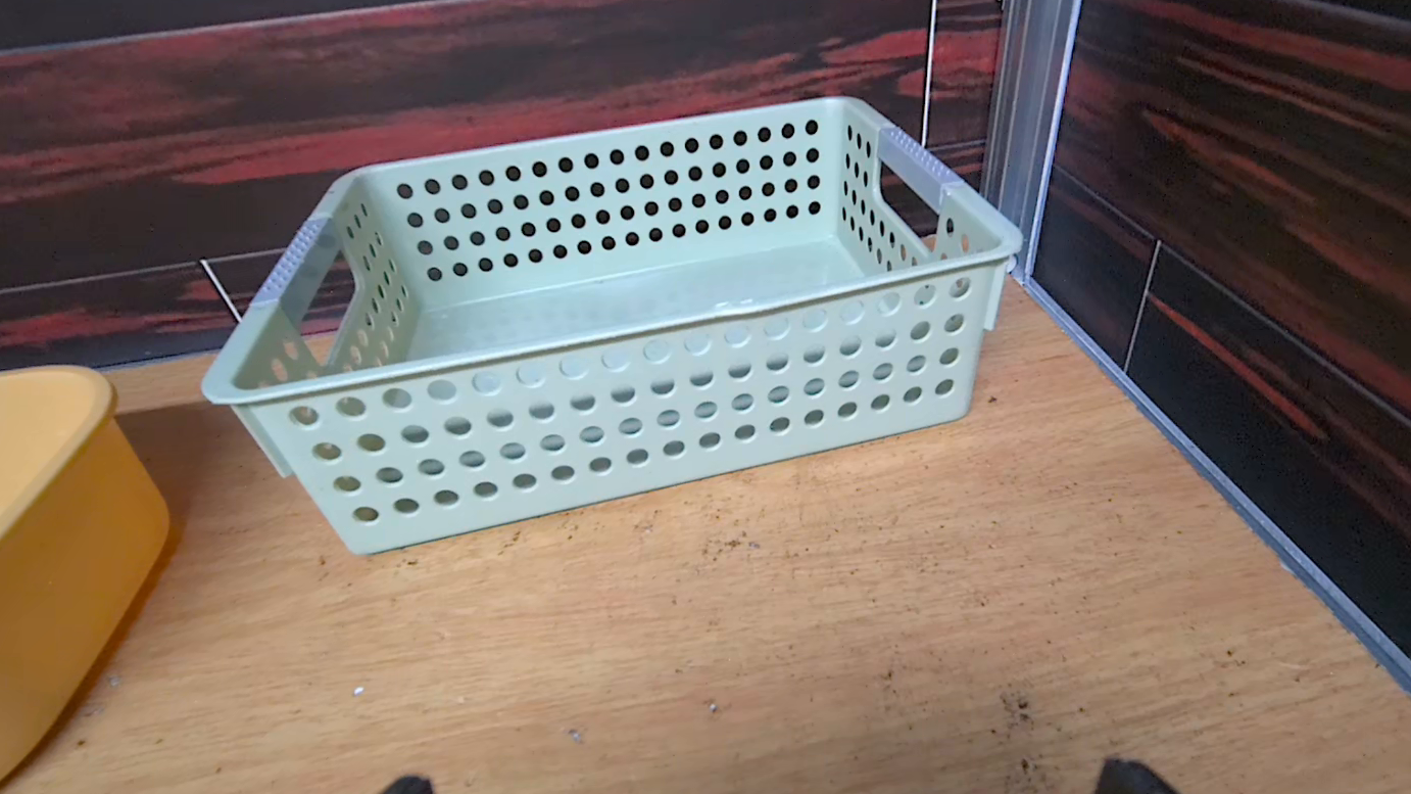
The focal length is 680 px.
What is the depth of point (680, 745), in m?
0.21
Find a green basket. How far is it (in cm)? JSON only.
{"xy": [612, 442], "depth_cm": 27.8}
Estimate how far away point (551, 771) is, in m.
0.21
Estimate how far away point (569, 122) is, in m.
0.40
